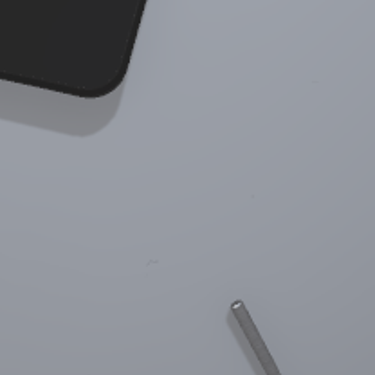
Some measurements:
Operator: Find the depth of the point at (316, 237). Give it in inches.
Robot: 5.6 inches.
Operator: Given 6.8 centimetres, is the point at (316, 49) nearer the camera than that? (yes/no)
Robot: No.
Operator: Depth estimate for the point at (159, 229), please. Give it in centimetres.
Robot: 13.7 centimetres.
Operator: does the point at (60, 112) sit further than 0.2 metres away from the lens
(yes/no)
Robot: No.
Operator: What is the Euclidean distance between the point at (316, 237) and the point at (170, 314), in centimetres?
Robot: 5.2 centimetres.
